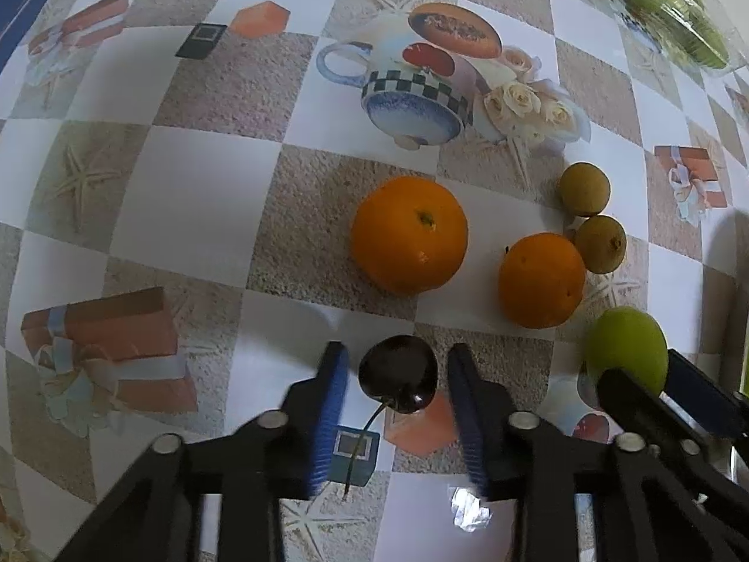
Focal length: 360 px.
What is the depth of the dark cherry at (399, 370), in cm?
12.6
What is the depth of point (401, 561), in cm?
11.9
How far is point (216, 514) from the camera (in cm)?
11.0
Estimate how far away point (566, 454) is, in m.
0.063
